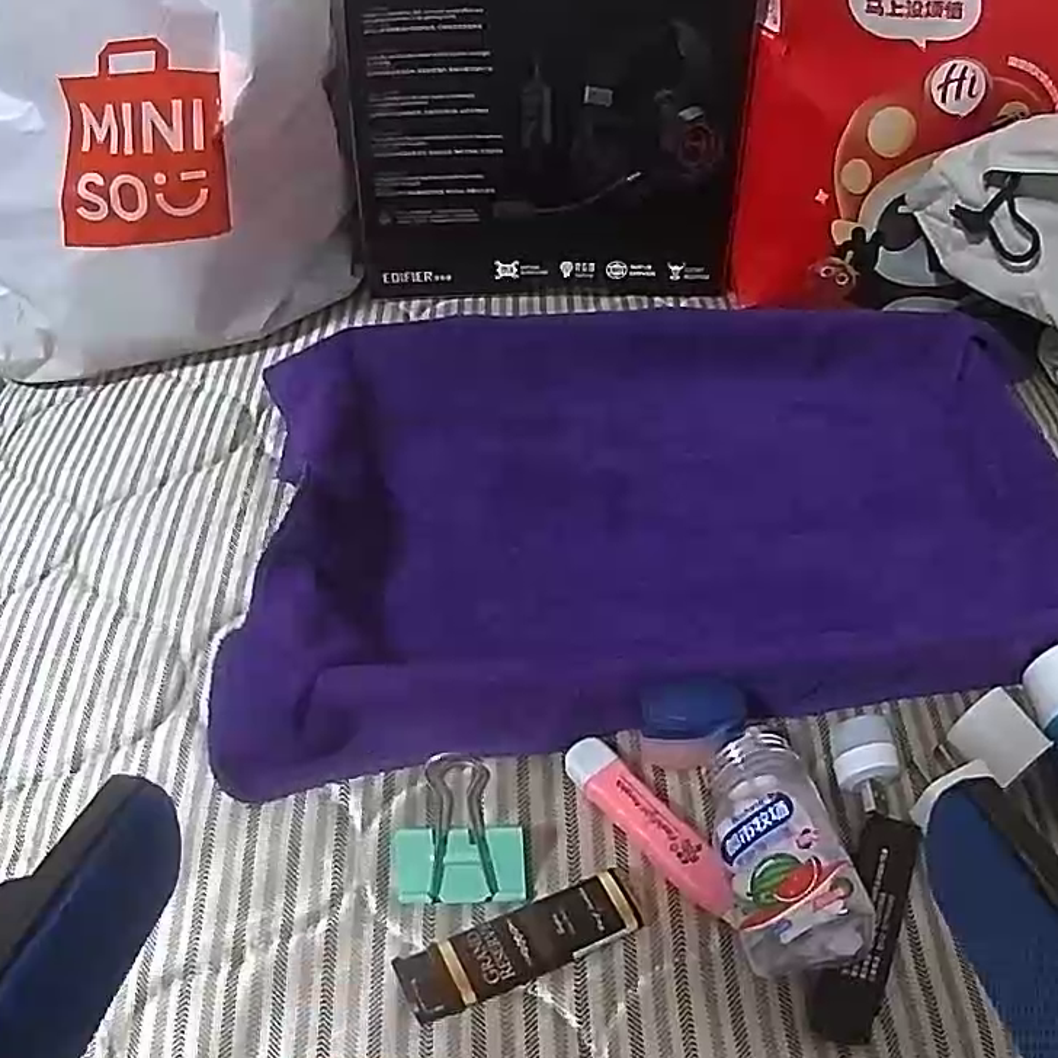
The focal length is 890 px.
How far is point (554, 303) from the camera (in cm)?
51.3
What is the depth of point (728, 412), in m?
0.435
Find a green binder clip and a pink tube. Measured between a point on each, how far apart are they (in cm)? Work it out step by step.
Green binder clip: pixel (436, 861), depth ~ 27.6 cm
Pink tube: pixel (679, 853), depth ~ 27.4 cm
Gap across the image ~ 7.9 cm
Depth gap = 27.6 - 27.4 = 0.2 cm
Total distance = sqrt(gap across the image**2 + depth gap**2) = sqrt(7.9**2 + 0.2**2) = 7.9 cm
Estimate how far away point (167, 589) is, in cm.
36.2
